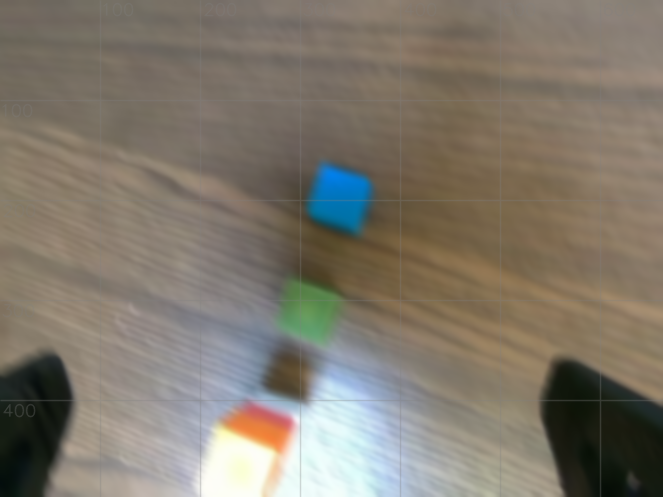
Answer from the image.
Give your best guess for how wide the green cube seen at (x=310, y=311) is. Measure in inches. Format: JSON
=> {"value_in": 1.0}
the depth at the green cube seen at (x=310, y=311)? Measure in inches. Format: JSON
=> {"value_in": 9.5}
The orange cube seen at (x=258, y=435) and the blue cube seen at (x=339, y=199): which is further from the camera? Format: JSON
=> {"value": "blue cube"}
